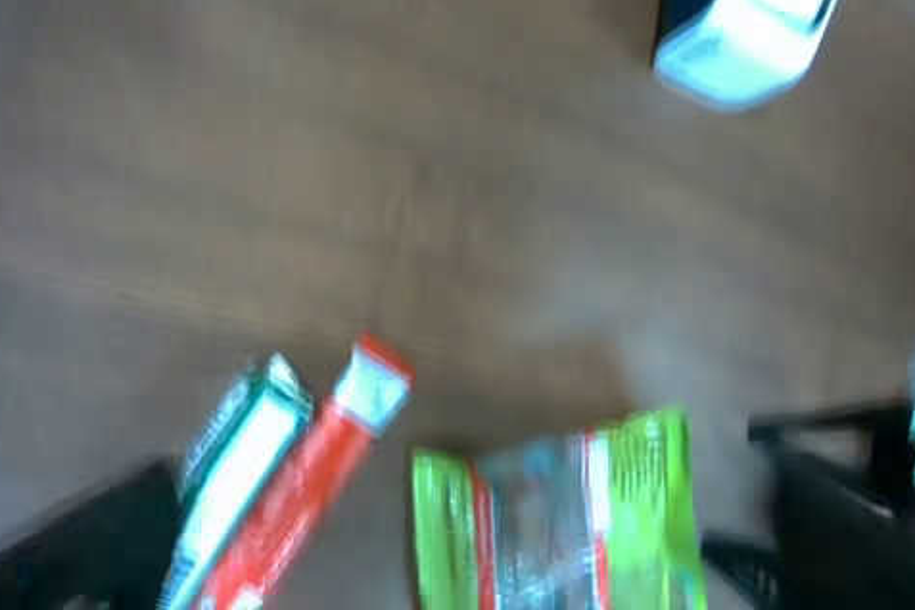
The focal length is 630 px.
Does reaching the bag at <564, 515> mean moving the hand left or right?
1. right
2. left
1.
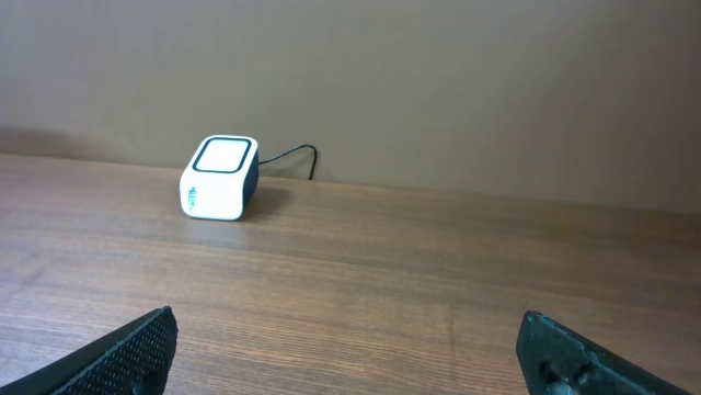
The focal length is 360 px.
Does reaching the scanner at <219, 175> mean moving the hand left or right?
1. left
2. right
1.
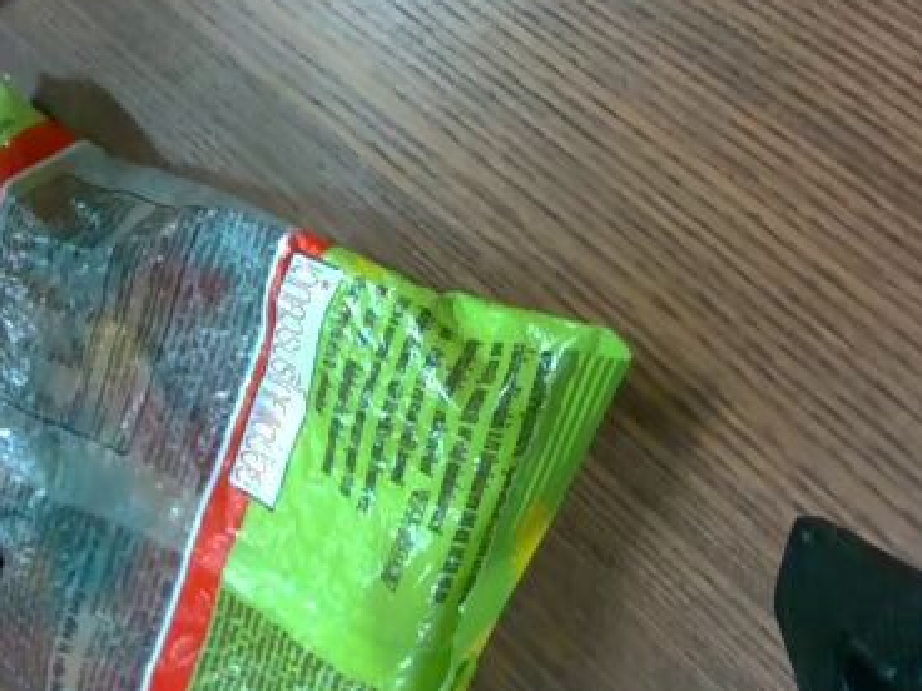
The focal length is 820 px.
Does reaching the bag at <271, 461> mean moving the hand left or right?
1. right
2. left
2.
